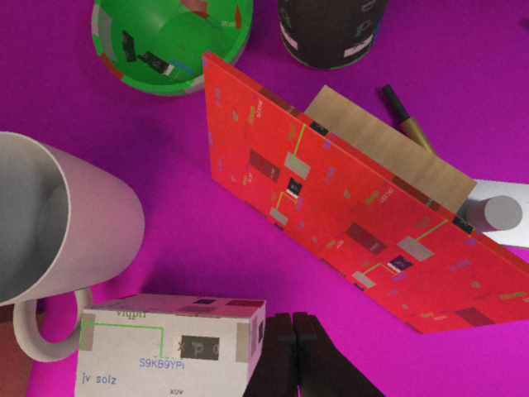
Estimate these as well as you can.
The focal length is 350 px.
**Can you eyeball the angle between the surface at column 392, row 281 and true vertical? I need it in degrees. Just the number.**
21

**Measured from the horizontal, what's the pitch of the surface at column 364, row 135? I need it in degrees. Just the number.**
0

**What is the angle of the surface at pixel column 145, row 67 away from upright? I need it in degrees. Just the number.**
41

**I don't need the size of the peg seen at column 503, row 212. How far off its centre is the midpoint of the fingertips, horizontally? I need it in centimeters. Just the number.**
12.7

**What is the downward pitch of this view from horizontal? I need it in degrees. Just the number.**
79

